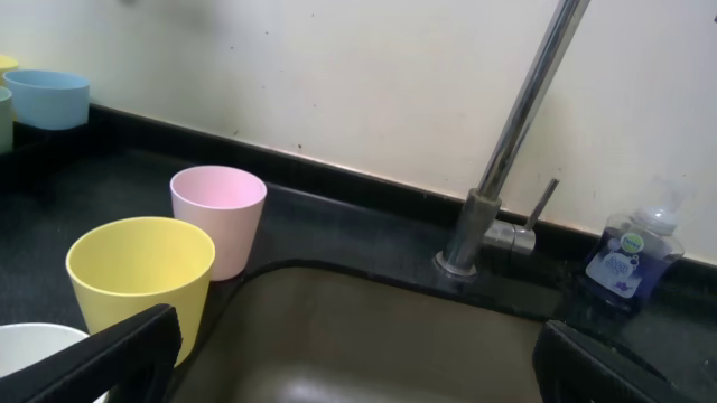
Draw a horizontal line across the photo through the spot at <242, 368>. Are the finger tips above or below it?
above
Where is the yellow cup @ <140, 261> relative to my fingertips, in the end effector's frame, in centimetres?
left 15.9, then down 8.7, then forward 13.7
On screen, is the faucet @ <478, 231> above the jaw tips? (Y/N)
Y
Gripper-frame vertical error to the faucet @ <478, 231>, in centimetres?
down 13.3
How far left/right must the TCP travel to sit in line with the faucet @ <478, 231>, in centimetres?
right 12.3
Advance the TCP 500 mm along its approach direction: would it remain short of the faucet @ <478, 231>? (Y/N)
N
